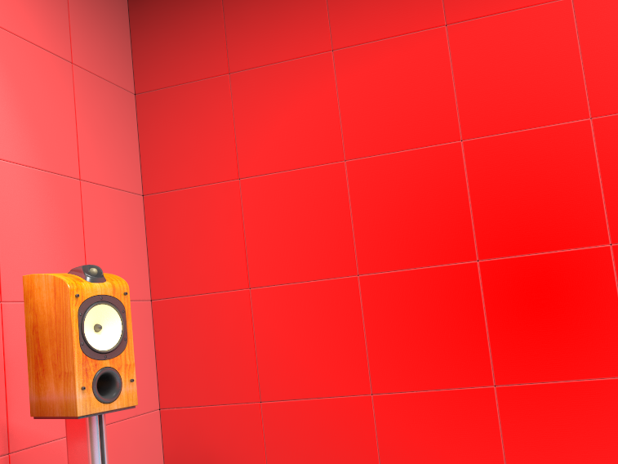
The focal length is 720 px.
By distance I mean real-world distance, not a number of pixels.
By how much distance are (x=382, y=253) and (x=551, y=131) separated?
2.73 ft

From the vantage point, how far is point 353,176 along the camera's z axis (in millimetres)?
3126

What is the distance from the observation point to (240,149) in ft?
10.8

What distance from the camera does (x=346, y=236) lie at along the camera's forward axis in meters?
3.11

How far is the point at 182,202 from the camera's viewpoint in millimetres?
3366

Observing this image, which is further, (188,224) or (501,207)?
(188,224)

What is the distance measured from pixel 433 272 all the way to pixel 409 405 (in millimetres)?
554

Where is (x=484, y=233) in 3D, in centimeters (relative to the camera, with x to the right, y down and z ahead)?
(71, 0, 294)

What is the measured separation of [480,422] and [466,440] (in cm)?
9

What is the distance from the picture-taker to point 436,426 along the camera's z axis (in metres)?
2.93

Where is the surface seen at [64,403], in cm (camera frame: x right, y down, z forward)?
(-66, 46, 195)

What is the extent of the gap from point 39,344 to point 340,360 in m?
1.39

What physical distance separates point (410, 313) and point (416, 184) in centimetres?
54

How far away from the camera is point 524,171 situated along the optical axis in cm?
291

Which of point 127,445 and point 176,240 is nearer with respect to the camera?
point 127,445

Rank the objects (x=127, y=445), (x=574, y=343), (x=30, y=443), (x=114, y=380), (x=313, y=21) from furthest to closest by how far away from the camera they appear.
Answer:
1. (x=313, y=21)
2. (x=127, y=445)
3. (x=574, y=343)
4. (x=30, y=443)
5. (x=114, y=380)

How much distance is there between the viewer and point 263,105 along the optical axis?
3282mm

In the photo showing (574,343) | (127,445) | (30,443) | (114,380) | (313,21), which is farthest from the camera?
(313,21)

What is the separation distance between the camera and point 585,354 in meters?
2.79

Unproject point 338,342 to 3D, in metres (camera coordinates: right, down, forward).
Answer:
(0.12, 0.47, 3.08)

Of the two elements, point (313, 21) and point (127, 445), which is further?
point (313, 21)

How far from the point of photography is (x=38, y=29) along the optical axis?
2.83m

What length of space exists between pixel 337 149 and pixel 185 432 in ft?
4.72
